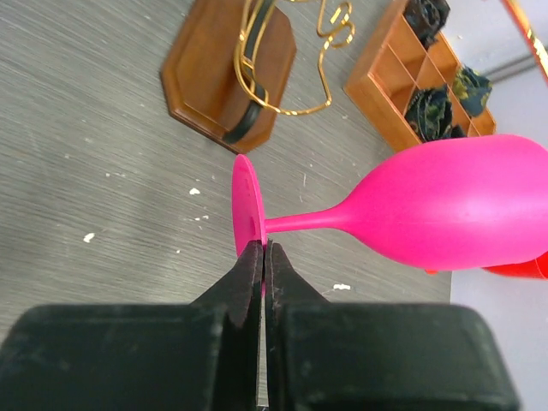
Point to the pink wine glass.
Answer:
(445, 205)

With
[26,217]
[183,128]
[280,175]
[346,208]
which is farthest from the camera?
[280,175]

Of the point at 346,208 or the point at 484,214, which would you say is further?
the point at 346,208

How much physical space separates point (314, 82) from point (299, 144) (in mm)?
103

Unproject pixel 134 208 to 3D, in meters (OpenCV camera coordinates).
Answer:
(-0.124, -0.001, 0.308)

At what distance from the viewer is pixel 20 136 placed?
0.870 feet

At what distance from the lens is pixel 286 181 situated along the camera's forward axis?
41.7cm

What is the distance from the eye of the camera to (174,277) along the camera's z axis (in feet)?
1.054

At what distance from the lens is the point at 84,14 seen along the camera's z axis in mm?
305

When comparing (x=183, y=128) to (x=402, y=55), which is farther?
(x=402, y=55)

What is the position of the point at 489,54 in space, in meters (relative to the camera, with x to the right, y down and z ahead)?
(0.479, -0.338, 0.725)

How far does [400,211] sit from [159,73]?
0.948ft

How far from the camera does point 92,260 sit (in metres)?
0.283

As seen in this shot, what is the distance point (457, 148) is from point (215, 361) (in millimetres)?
151

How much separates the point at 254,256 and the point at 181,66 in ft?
0.927

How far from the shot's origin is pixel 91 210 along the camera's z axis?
288mm

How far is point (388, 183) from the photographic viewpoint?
16.5cm

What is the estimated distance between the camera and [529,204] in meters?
0.133
